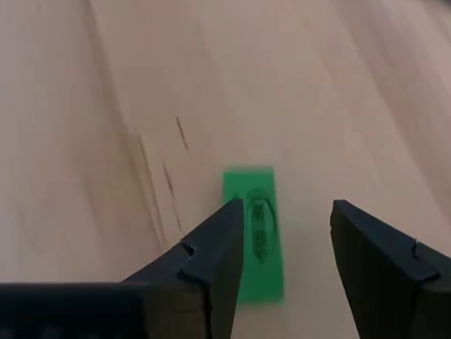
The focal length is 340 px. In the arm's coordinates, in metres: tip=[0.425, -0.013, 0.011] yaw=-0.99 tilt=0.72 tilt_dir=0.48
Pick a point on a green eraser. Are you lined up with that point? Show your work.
Green eraser: pixel (257, 233)
Where the gripper would land if lowered vertically: (283, 219)
Offset right in the image: about -0.009 m
Offset up in the image: about -0.005 m
Image right, in the arm's axes = (cos(yaw), sin(yaw)) = (cos(-0.99), sin(-0.99)) = (0.549, -0.836)
Image up, in the arm's axes = (-sin(yaw), cos(yaw)) = (0.836, 0.549)
Move = offset right * image right + offset up * image up = -0.009 * (0.549, -0.836) + (-0.005) * (0.836, 0.549) = (-0.009, 0.005) m
Target = tip + move = (0.425, -0.013) + (-0.009, 0.005) = (0.416, -0.008) m
Distance to move = sqrt((-0.009)^2 + 0.005^2) = 0.010 m
Lined up (within 0.02 m)? 0.010 < 0.02, so yes
